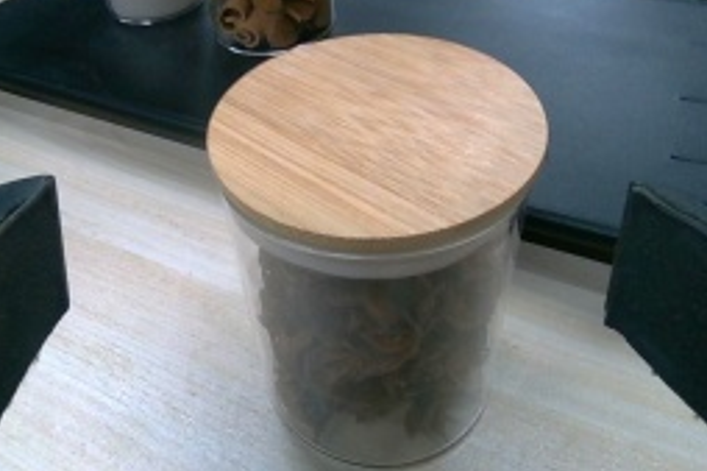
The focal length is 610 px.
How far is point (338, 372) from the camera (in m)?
0.130
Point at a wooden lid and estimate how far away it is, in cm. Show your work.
Location: (379, 135)
Endpoints: (207, 143), (544, 143)
Size in the image = 544 − 207 = 337 px
True size ≈ 6.6 cm
Distance from the camera = focal length × true size ÷ size in the image = 610 × 6.6 ÷ 337 = 11.9 cm
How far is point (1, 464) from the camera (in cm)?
16.7
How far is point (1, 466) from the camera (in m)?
0.166
